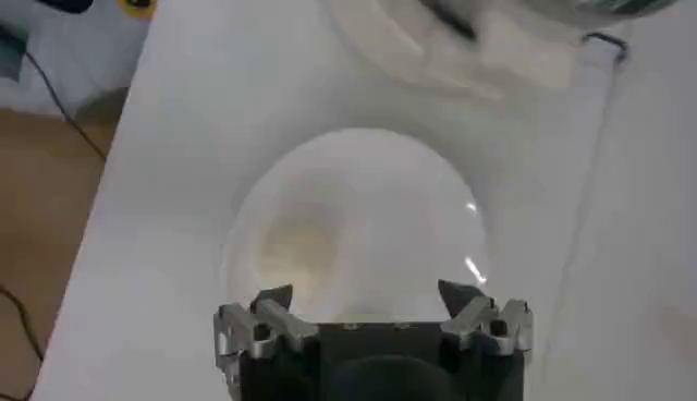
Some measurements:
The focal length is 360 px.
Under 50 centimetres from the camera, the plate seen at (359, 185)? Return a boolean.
True
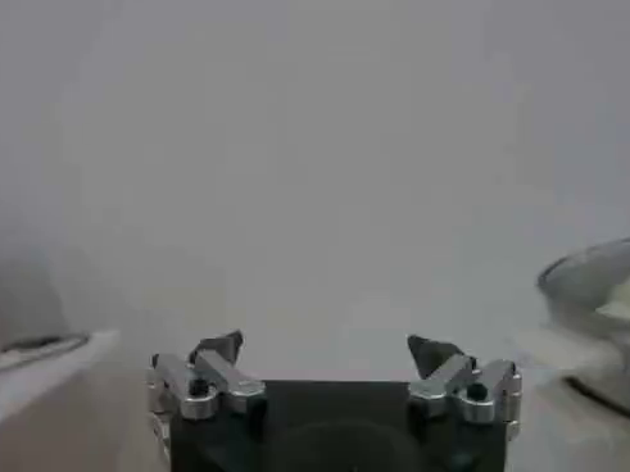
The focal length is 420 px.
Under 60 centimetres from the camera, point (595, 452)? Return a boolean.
True
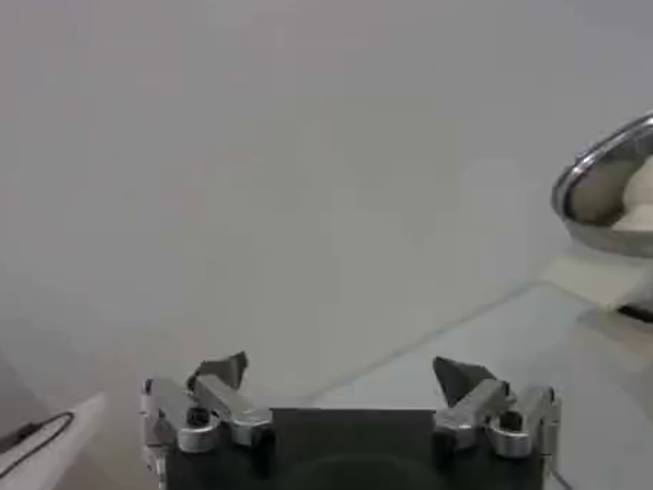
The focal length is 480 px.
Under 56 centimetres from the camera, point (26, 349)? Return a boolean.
False
